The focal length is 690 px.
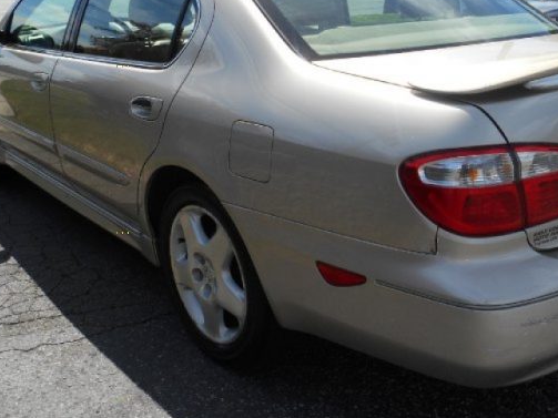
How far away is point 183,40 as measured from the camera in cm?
276

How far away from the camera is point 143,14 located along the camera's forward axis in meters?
3.05

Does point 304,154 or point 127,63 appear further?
point 127,63

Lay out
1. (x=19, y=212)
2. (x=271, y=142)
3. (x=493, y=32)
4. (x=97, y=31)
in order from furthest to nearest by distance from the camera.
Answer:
(x=19, y=212), (x=97, y=31), (x=493, y=32), (x=271, y=142)

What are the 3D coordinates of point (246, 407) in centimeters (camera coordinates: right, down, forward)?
(-11, 72, 259)

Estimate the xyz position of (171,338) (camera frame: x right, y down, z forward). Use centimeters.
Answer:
(-46, 56, 310)

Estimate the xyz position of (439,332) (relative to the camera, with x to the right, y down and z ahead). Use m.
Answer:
(0.44, 0.34, 1.88)

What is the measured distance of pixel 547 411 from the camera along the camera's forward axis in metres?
2.46

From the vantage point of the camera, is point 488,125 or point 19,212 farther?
point 19,212

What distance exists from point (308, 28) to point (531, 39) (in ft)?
3.06

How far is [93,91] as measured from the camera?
10.4 ft

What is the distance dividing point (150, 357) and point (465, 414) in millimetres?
1295

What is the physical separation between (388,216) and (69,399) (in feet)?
4.98

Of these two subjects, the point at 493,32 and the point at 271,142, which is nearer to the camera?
the point at 271,142

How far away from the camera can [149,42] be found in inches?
116

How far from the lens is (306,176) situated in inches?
83.2

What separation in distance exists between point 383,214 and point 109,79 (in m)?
1.65

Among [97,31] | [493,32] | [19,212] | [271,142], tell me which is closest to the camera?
[271,142]

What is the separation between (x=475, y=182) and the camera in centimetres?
182

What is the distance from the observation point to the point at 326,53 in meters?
2.36

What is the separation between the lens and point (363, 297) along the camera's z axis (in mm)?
2048

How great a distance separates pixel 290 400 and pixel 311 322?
47 centimetres

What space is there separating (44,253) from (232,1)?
209 cm
